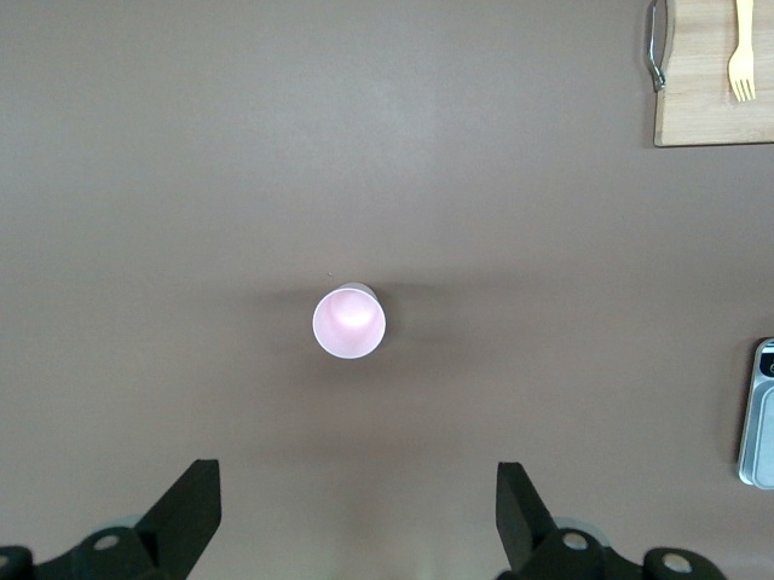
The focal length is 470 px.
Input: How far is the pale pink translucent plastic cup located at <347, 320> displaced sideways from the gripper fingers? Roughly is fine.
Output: Maybe 4 centimeters to the left.
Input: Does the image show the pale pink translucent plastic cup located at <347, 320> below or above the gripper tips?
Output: In the image, the pale pink translucent plastic cup located at <347, 320> is above the gripper tips.
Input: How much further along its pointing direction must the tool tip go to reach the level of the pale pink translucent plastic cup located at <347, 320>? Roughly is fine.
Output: About 39 centimeters.
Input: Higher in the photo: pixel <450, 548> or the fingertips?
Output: In the photo, the fingertips appear higher than pixel <450, 548>.
